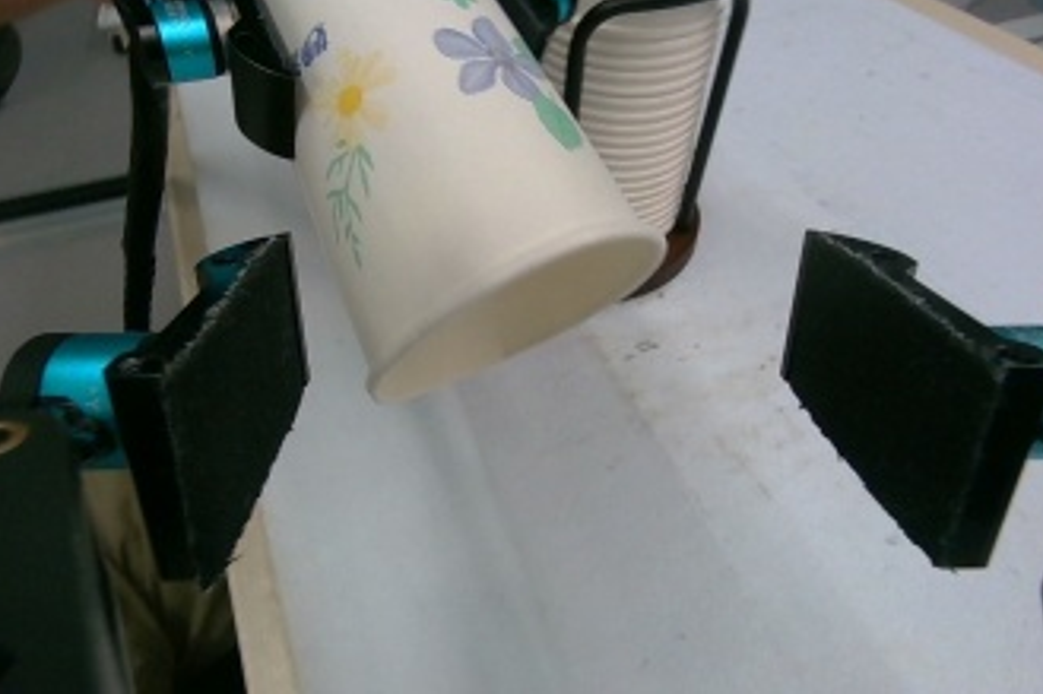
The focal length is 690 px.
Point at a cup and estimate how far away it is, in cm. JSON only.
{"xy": [454, 137], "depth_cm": 11.6}
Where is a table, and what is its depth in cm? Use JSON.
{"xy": [867, 125], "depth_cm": 39.8}
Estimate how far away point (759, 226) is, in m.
0.340
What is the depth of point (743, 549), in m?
0.229
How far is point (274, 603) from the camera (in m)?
0.223
